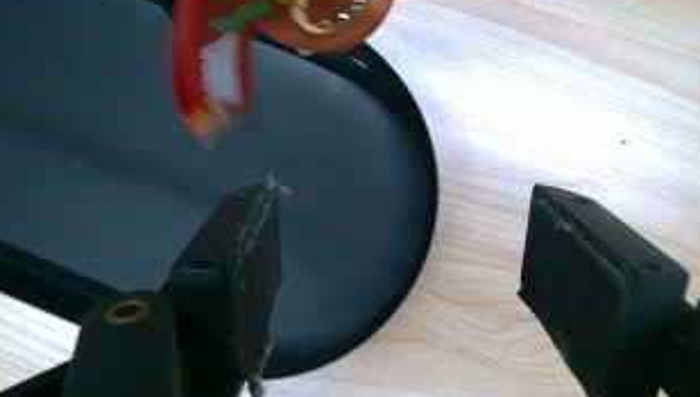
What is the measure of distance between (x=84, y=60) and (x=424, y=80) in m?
0.162

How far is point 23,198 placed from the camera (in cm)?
23.5

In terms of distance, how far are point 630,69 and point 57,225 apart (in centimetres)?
27.9

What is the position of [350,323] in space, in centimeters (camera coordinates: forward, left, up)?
(22.5, 0.0, -5.7)

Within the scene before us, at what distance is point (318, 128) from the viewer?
23.1cm

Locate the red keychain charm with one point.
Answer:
[272, 5]

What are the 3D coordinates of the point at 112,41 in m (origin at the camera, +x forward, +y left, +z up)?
(0.238, 0.114, 0.075)

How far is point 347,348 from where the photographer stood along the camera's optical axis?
22.2 cm

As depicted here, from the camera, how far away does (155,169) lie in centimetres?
23.3

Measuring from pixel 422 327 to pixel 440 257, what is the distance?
33 mm

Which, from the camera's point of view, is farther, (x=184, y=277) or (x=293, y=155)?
(x=293, y=155)

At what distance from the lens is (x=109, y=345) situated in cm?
6.2

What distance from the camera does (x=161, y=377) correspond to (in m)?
0.057

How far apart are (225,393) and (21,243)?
0.209 metres

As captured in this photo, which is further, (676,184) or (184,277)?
(676,184)

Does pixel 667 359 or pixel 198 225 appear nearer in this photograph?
pixel 667 359

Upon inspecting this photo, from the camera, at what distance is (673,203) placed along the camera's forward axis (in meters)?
0.221

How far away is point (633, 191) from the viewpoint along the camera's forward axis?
22.3 centimetres
